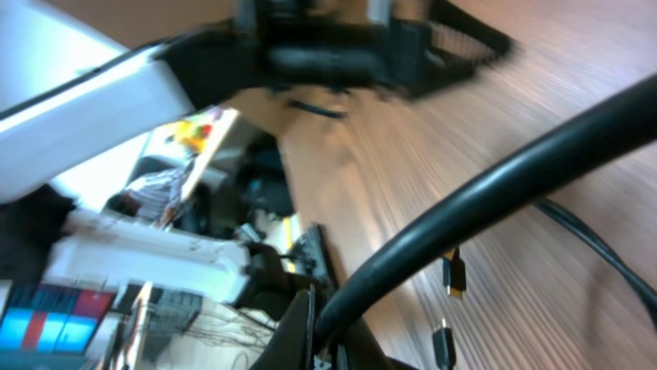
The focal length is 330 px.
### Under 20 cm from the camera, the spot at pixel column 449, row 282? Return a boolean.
False

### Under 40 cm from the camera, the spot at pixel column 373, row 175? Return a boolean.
False

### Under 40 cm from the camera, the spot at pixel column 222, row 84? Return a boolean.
True

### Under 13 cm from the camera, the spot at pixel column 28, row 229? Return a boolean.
False

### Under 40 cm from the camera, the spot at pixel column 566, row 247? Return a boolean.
True

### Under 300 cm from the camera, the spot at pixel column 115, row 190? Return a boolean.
True

